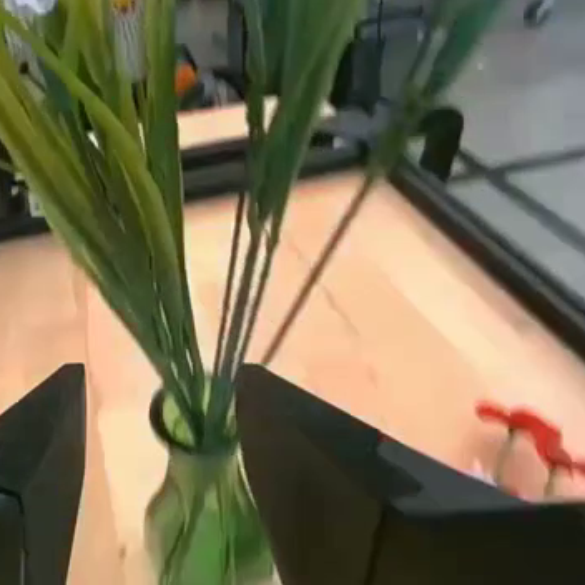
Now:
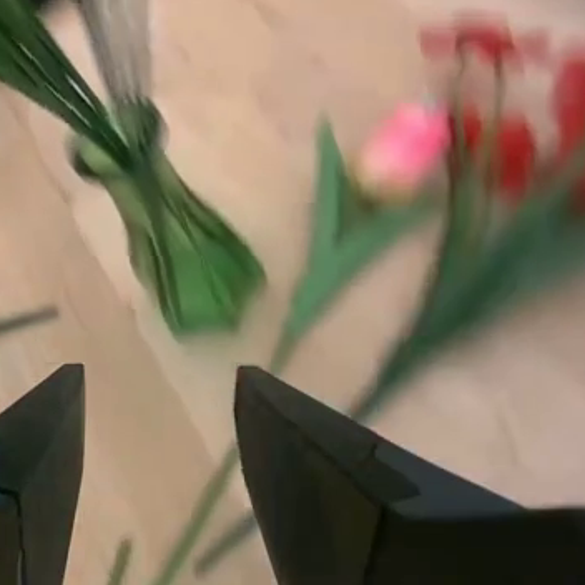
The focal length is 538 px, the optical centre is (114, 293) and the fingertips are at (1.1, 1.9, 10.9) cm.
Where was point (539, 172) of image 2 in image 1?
out of view
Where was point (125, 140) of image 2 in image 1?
[206, 413]
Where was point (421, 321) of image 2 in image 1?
out of view
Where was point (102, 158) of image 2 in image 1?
[180, 423]
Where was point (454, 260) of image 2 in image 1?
out of view
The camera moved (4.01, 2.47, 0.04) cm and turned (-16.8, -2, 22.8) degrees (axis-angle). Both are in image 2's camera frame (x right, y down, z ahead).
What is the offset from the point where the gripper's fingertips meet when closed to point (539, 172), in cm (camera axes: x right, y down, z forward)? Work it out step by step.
Same point in image 1: out of view, so can't triangulate
Estimated depth ~ 23.5 cm
Right of the camera ~ 18.8 cm
Down from the camera ~ -5.4 cm
Offset = (right, down, depth) - fingertips = (18.8, -5.4, 23.5) - (1.1, 1.9, 10.9) = (17.7, -7.3, 12.6) cm
Between the fingers? no
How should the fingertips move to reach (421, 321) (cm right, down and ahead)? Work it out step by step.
Same point in image 1: out of view, so can't triangulate
Estimated depth ~ 24.3 cm
Right of the camera = (x - centre x) * depth / focal length = (421 - 114) * 24.3 / 538 = 13.9 cm
Down from the camera = (y - centre y) * depth / focal length = (321 - 293) * 24.3 / 538 = 1.3 cm
Offset = (right, down, depth) - fingertips = (13.9, 1.3, 24.3) - (1.1, 1.9, 10.9) = (12.8, -0.6, 13.4) cm
Between the fingers? no
